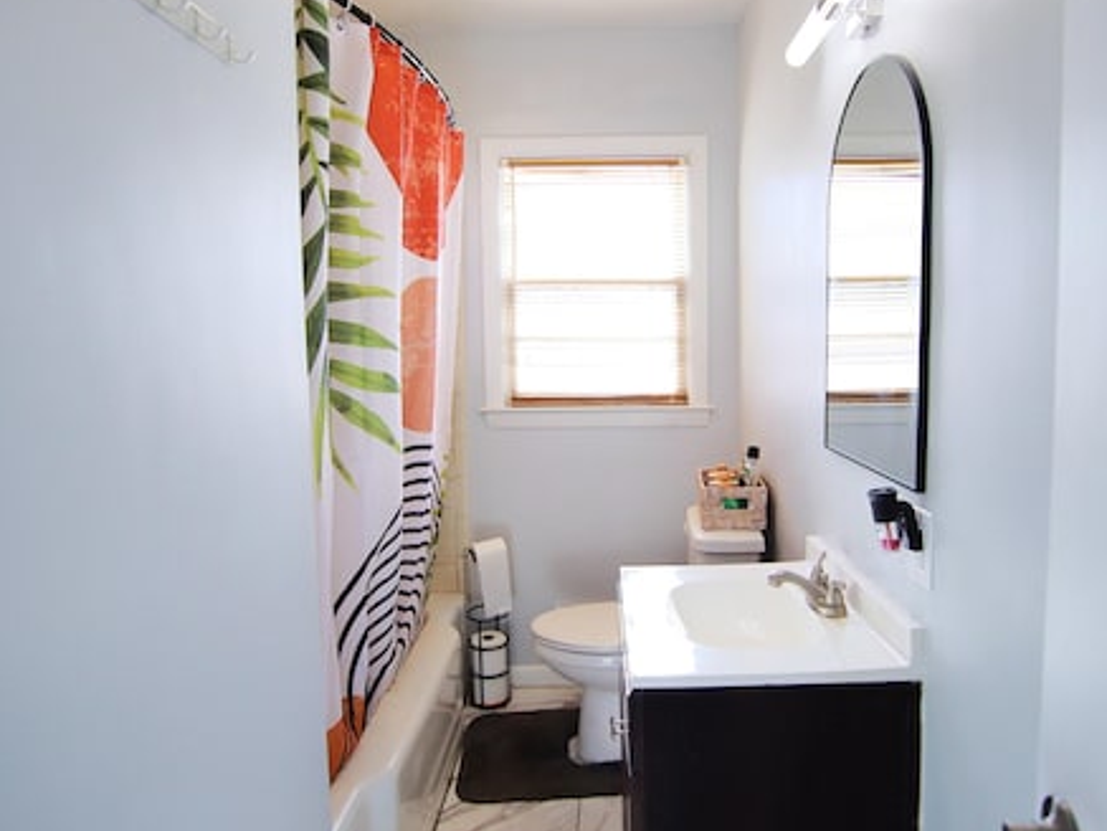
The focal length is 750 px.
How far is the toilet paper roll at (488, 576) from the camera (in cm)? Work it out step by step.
Edge pixels: (488, 538), (492, 618)
True size: about 30.9 cm
Size in the image = sqrt((492 - 488)^2 + (618 - 538)^2) = 80 px
Depth = focal length * true size / size in the image = 750 * 30.9 / 80 = 289.7 cm
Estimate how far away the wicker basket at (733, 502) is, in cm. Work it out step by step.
Edge pixels: (697, 498), (767, 498)
True size: about 22.9 cm
Size in the image = 767 - 697 = 70 px
Depth = focal length * true size / size in the image = 750 * 22.9 / 70 = 245.4 cm
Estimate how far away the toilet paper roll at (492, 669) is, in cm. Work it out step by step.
Edge pixels: (487, 628), (491, 709)
True size: about 32.0 cm
Size in the image = sqrt((491 - 487)^2 + (709 - 628)^2) = 81 px
Depth = focal length * true size / size in the image = 750 * 32.0 / 81 = 296.3 cm
